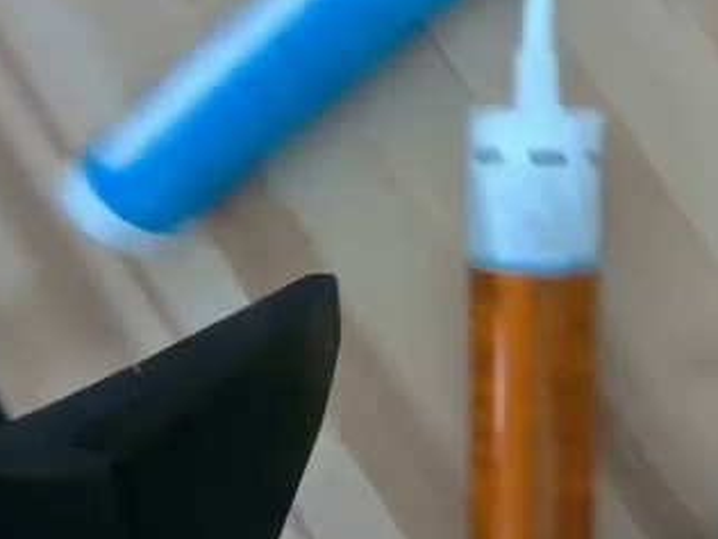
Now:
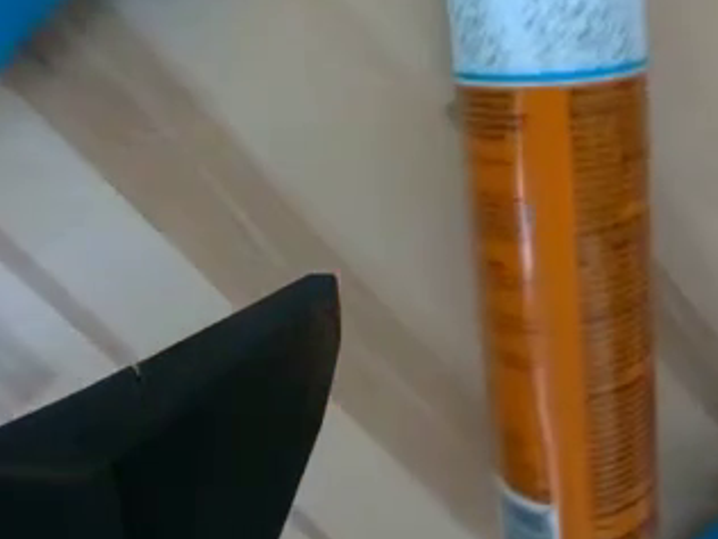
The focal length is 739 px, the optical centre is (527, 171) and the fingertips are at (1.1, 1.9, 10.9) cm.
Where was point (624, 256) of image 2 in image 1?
[568, 401]
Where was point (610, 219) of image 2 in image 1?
[557, 372]
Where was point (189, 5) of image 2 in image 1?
[320, 189]
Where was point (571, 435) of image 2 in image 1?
[517, 527]
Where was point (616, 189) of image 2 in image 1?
[562, 352]
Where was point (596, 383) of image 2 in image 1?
[540, 491]
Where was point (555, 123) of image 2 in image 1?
[519, 299]
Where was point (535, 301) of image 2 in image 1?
[503, 422]
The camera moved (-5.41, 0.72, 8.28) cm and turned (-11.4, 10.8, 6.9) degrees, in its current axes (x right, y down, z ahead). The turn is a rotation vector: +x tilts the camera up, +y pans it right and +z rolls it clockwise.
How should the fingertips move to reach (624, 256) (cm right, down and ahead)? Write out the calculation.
In image 1: (568, 401)
Lens distortion: small
Corrected for the turn = (568, 401) rotated by (11.4, -10.8, -6.9) degrees = (447, 250)
Disparity in x = 447 - 624 = -177 px
Pixels from centre = 447 - 527 = -80 px
Depth = (focal length * move right - pixels from centre * move ahead) / disparity = (739 * (-5.41) - (-80) * 8.28) / (-177) = (-3997.99 - (-662.4)) / (-177) = -3335.59 / (-177) = 18.8 cm
Right of the camera = (x - centre x) * depth / focal length = (624 - 527) * 18.8 / 739 = 2.5 cm
Down from the camera = (y - centre y) * depth / focal length = (256 - 171) * 18.8 / 739 = 2.2 cm
Offset = (right, down, depth) - fingertips = (2.5, 2.2, 18.8) - (1.1, 1.9, 10.9) = (1.4, 0.3, 7.9) cm
Between the fingers? no
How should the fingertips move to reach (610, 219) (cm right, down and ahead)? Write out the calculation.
In image 1: (557, 372)
Lens distortion: small
Corrected for the turn = (557, 372) rotated by (11.4, -10.8, -6.9) degrees = (433, 225)
Disparity in x = 433 - 610 = -177 px
Pixels from centre = 433 - 527 = -94 px
Depth = (focal length * move right - pixels from centre * move ahead) / disparity = (739 * (-5.41) - (-94) * 8.28) / (-177) = (-3997.99 - (-778.32)) / (-177) = -3219.67 / (-177) = 18.2 cm
Right of the camera = (x - centre x) * depth / focal length = (610 - 527) * 18.2 / 739 = 2.0 cm
Down from the camera = (y - centre y) * depth / focal length = (219 - 171) * 18.2 / 739 = 1.2 cm
Offset = (right, down, depth) - fingertips = (2.0, 1.2, 18.2) - (1.1, 1.9, 10.9) = (0.9, -0.7, 7.3) cm
Between the fingers? no
